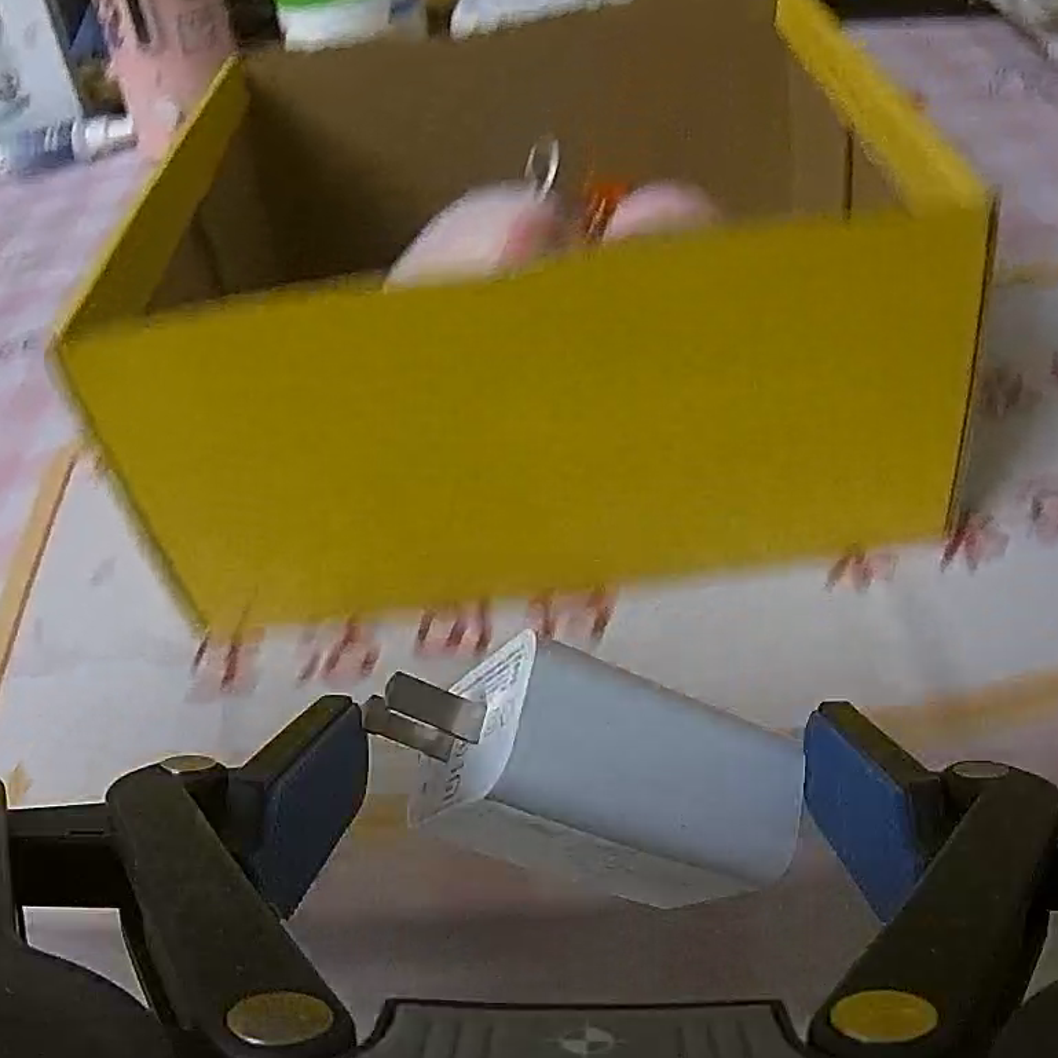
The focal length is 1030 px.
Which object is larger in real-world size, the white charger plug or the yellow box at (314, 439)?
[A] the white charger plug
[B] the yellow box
B
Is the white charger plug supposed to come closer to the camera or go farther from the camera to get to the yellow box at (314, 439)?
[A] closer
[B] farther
B
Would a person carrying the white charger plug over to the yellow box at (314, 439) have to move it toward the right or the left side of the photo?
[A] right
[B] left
B
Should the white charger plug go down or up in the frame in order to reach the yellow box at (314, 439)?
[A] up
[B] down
A
